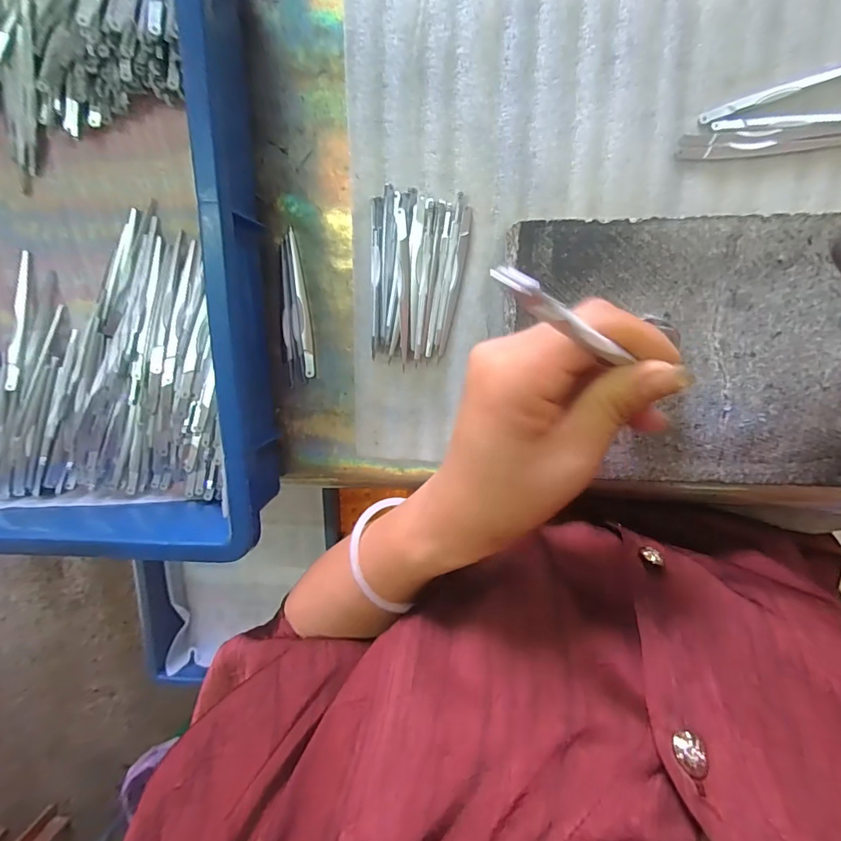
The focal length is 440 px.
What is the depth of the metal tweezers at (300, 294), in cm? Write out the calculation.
Edge pixels: (295, 233), (307, 379)
Actual size parallel to the image plane ~ 10.8 cm
Apparent size = sqrt((307 - 295)**2 + (379 - 233)**2) = 146 px
Depth = focal length * actual size / apparent size = 440 * 10.8 / 146 = 32.5 cm
